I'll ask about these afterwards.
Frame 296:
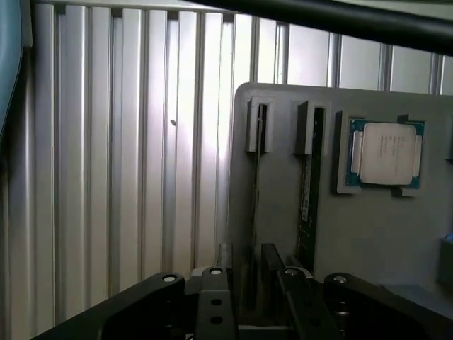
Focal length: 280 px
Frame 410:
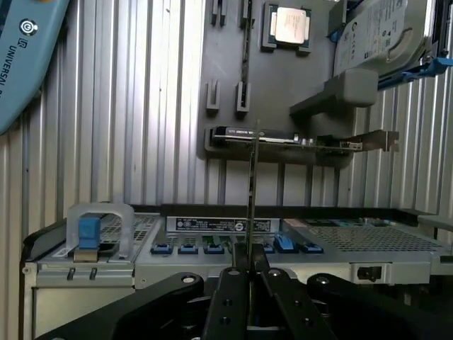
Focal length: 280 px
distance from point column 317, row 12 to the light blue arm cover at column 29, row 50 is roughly 345 millimeters
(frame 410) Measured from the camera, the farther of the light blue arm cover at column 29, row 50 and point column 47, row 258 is the light blue arm cover at column 29, row 50.
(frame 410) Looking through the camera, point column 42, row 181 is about 337 millimeters away.
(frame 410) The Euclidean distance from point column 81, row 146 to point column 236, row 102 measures 198 millimeters.
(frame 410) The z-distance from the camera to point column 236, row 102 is 342 millimeters.
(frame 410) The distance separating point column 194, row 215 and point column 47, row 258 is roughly 178 millimeters.
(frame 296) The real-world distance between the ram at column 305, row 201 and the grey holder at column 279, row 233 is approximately 31 millimeters.
